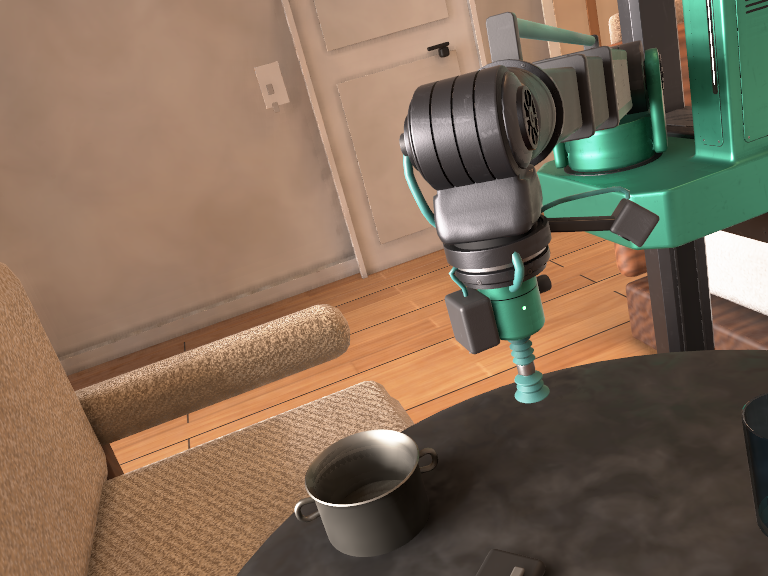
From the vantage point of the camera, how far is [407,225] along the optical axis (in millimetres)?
3699

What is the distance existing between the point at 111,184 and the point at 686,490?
3.287 m

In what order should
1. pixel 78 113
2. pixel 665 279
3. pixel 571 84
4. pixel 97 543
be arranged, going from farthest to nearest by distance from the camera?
pixel 78 113 → pixel 665 279 → pixel 97 543 → pixel 571 84

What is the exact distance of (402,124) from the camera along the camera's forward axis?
3.532m

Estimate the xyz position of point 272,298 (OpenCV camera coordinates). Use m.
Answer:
(-0.613, 0.058, 3.704)

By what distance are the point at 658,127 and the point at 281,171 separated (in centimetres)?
271.8

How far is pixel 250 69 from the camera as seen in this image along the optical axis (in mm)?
3396

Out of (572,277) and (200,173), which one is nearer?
(572,277)

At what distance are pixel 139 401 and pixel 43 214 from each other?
2326mm

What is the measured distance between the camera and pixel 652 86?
1.053 meters

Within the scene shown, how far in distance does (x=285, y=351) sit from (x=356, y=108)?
7.393ft

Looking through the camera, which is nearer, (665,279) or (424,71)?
(665,279)

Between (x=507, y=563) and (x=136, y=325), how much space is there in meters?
3.359

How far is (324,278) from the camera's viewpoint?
375.8 cm

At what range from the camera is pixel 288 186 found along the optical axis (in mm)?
3617

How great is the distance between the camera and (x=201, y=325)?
363.2 centimetres

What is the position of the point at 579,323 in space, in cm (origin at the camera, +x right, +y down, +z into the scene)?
(75.6, 13.7, 260.6)

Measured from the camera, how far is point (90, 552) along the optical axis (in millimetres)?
1128

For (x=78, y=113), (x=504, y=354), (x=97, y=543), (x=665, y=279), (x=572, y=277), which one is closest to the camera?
(x=97, y=543)

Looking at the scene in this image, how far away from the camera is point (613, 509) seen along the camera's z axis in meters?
0.588

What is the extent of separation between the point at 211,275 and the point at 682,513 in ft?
10.815

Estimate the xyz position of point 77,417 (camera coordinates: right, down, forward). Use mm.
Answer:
(-592, 250, 1301)

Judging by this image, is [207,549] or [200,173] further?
[200,173]
